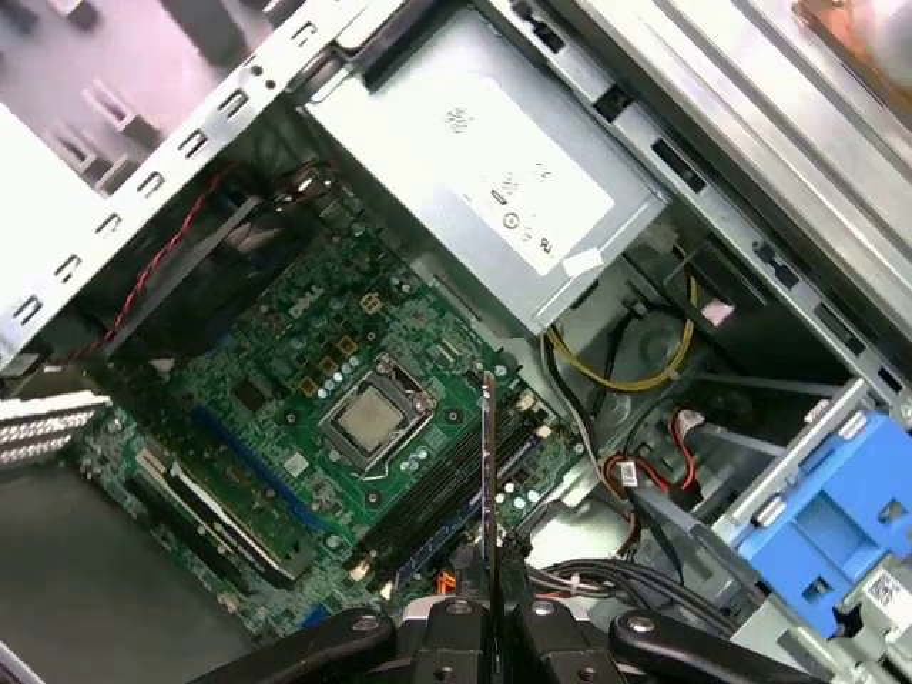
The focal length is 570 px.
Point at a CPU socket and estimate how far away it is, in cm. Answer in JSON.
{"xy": [388, 406], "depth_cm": 36.4}
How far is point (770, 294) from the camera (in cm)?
22.9
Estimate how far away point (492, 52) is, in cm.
22.9
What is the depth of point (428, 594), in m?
0.36
